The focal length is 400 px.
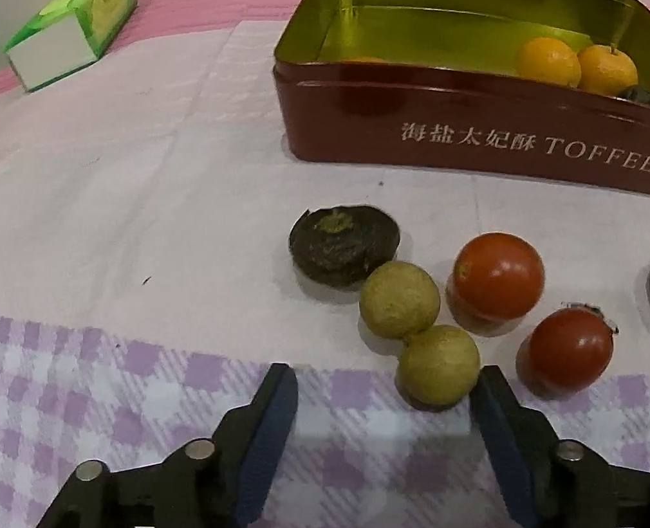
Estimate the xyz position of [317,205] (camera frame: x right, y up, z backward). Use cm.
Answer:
(-0.3, 2.4, -16.1)

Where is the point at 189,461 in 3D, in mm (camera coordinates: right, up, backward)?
(-30, -41, -74)

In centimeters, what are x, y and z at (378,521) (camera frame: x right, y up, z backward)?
(1.3, -7.7, -9.9)

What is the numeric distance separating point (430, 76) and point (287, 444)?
133 millimetres

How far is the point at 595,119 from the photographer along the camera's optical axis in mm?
121

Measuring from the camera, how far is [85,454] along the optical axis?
0.362 feet

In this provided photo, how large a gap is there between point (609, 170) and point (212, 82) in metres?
0.224

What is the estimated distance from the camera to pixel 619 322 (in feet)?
0.386

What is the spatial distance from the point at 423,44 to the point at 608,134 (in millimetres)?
142

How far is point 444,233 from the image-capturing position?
147 millimetres

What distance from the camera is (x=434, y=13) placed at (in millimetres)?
245

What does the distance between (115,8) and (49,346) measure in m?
0.337

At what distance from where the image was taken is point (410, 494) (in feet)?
0.334

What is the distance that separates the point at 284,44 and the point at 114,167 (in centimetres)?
11.5

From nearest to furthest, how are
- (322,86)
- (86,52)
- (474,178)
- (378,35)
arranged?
(322,86), (474,178), (378,35), (86,52)

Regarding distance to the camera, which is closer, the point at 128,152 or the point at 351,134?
the point at 351,134

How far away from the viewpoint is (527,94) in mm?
121

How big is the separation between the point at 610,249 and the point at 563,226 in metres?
0.024

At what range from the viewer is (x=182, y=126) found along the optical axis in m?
0.201

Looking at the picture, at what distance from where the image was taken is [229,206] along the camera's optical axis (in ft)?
0.544

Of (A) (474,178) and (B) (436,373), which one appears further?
(A) (474,178)

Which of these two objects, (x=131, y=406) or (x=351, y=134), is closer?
(x=131, y=406)

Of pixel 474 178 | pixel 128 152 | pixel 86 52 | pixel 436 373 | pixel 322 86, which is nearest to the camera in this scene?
pixel 436 373
